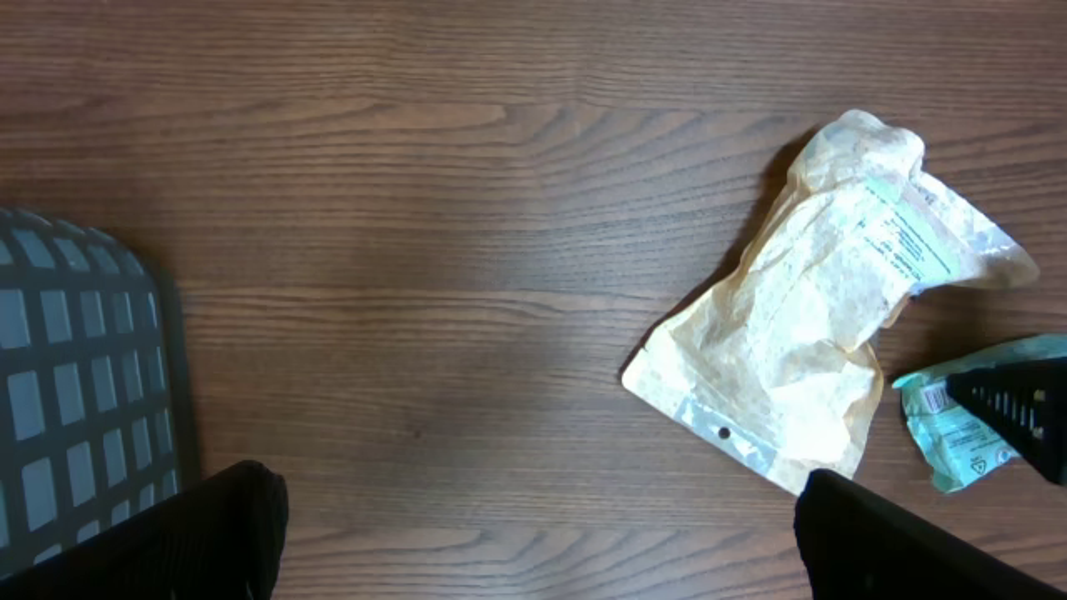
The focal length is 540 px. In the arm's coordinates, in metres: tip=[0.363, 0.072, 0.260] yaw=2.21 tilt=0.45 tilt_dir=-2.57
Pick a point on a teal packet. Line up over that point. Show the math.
Teal packet: at (964, 449)
Where the gripper would land: (522, 347)
Offset right in the picture: about 0.284 m
Offset up in the picture: about -0.063 m
Picture right, in the arm's axes = (cos(yaw), sin(yaw)) = (cos(2.21), sin(2.21)) = (-0.597, 0.803)
Picture up, in the arm's axes = (-sin(yaw), cos(yaw)) = (-0.803, -0.597)
Move = offset right * picture right + offset up * picture up = 0.284 * (-0.597, 0.803) + (-0.063) * (-0.803, -0.597) = (-0.119, 0.266) m
New position = tip + move = (0.363, 0.072) + (-0.119, 0.266) = (0.244, 0.338) m
Distance to move = sqrt((-0.119)^2 + 0.266^2) = 0.291 m
Lined up to begin with (within 0.02 m)? 0.291 >= 0.02, so no
